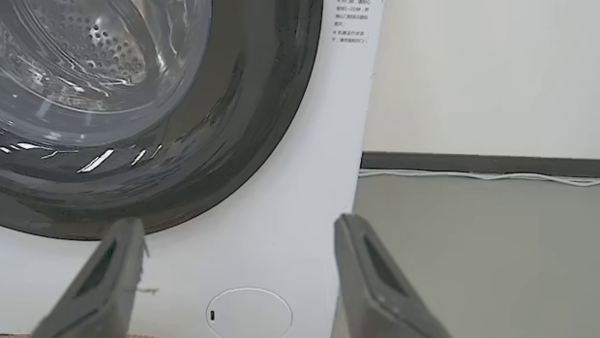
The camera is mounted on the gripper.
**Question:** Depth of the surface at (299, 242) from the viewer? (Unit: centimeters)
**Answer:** Approximately 54.1 centimeters.

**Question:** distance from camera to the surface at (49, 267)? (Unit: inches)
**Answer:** Close to 21.5 inches.

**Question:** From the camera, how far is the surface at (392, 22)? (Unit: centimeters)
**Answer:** It's roughly 84.6 centimeters from the lens.

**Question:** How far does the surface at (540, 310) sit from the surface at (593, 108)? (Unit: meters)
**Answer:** Close to 0.426 meters.

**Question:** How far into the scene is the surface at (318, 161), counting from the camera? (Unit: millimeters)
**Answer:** Roughly 486 millimeters.

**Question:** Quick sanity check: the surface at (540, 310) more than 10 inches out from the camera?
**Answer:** yes

